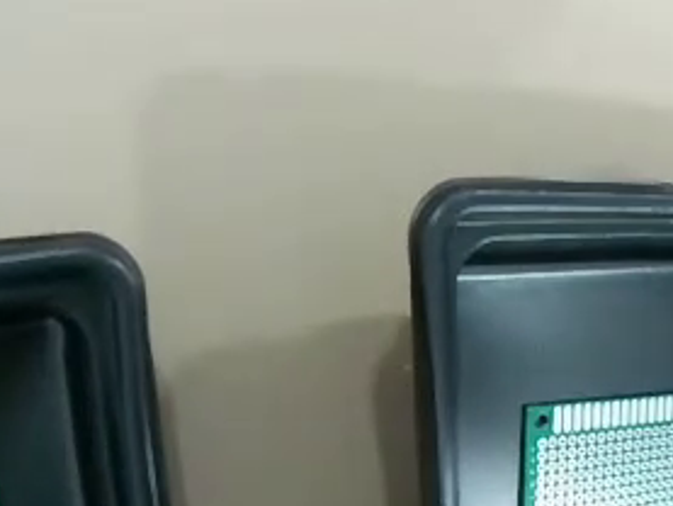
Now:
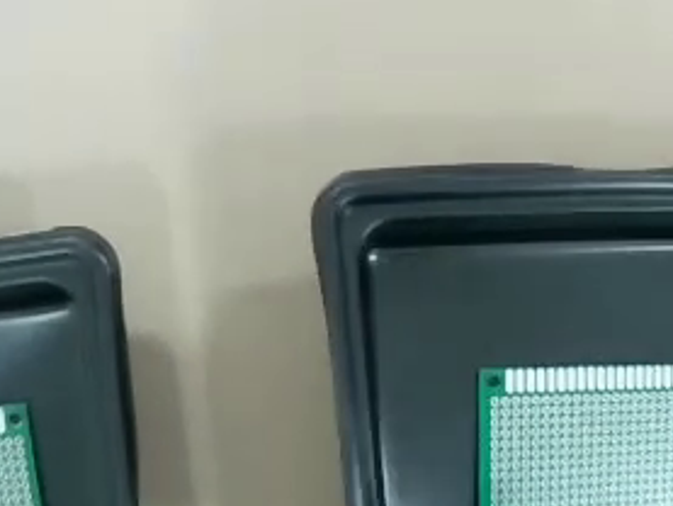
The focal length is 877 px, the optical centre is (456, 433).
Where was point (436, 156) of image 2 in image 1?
[482, 154]
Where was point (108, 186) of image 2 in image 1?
[94, 173]
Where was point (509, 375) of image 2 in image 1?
[556, 413]
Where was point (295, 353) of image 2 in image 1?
[318, 382]
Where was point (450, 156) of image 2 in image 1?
[498, 155]
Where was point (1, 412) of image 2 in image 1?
out of view
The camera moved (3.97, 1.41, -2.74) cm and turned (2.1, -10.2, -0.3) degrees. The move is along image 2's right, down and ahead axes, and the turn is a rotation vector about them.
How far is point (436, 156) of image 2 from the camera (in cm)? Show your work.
Same point in image 1: (482, 154)
Lens distortion: too large to triangulate
Estimated depth ~ 19.2 cm
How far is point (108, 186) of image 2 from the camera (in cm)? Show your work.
Same point in image 1: (94, 173)
Lens distortion: too large to triangulate
Estimated depth ~ 17.7 cm
